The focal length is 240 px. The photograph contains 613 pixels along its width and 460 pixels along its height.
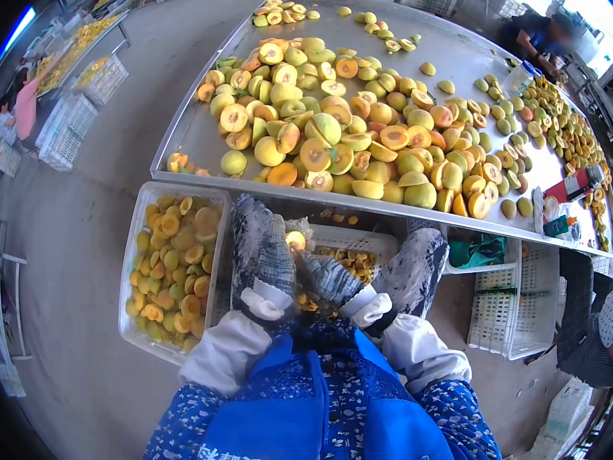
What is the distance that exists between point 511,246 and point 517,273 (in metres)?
0.11

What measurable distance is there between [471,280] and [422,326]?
2.426ft

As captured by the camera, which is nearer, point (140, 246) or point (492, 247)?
point (492, 247)

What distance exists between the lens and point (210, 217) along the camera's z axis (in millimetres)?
663

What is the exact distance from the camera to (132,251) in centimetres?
64.7

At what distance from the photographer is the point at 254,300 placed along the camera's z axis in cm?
32.4

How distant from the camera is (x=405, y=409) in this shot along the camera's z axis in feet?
0.54

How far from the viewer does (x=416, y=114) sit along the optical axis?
0.48 meters

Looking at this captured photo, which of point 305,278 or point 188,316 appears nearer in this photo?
point 305,278

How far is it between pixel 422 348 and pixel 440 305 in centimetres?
69.7

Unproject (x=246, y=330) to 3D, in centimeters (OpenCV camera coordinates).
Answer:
(-9.1, 14.9, 31.9)

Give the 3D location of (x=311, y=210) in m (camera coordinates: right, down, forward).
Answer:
(0.019, -0.075, 0.898)

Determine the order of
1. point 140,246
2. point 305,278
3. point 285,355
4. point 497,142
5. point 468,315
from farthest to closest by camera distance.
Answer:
point 468,315 → point 140,246 → point 497,142 → point 305,278 → point 285,355

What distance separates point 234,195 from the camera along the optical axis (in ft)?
2.25

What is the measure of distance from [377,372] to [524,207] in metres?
0.65

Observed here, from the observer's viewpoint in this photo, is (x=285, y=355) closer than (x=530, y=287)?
Yes

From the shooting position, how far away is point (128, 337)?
1.911 feet

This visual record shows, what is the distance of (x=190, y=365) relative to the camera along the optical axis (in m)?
0.27

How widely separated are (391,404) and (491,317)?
0.82 metres

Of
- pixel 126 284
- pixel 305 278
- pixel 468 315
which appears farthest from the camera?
pixel 468 315

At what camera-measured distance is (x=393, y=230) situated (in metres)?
0.87

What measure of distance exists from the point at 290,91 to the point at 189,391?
613mm

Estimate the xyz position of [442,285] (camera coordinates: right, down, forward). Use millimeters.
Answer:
(579, 245, 871)
